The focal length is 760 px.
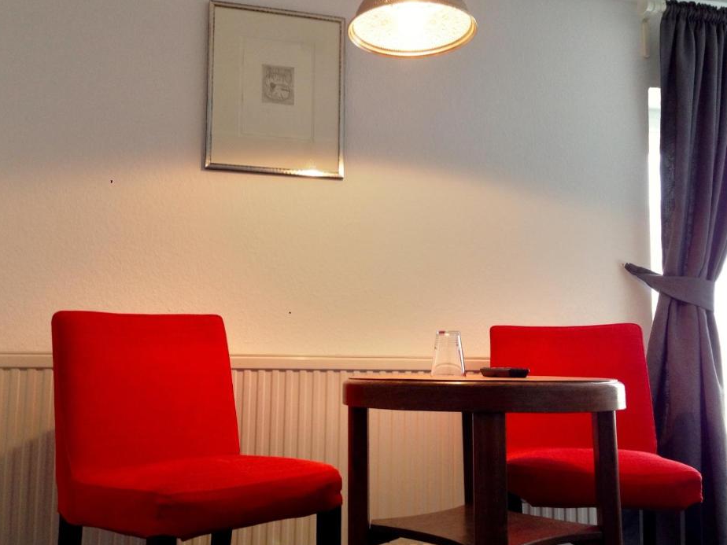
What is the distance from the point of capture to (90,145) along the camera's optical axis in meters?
2.45

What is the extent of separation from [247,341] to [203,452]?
55 cm

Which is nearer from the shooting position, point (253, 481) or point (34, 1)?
point (253, 481)

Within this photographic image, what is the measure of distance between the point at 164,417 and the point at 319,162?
1048 mm

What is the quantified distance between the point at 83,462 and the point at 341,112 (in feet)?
4.76

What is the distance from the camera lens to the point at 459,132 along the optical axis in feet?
9.12

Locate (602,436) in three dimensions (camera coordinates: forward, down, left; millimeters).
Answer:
(1723, 373, -541)

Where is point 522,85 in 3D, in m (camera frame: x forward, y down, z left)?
(2.87, -0.71, -0.60)

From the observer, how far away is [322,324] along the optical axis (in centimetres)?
257

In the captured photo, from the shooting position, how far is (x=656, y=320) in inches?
110

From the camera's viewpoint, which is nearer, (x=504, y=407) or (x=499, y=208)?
(x=504, y=407)

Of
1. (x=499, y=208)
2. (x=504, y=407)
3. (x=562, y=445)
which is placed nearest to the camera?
(x=504, y=407)

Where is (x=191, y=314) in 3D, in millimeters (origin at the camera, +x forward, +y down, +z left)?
(2350, 128, 528)

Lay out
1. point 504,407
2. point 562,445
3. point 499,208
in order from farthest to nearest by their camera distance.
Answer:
point 499,208, point 562,445, point 504,407

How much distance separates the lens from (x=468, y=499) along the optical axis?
2.23m

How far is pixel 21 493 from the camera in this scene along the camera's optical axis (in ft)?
7.21

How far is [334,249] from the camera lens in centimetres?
261

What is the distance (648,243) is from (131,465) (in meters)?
2.05

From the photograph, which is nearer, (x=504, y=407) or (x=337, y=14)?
(x=504, y=407)

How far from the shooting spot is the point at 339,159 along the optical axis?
2.63m

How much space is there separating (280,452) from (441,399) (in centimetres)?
99

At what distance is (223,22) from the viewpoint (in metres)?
2.58

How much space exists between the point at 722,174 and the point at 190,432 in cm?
216
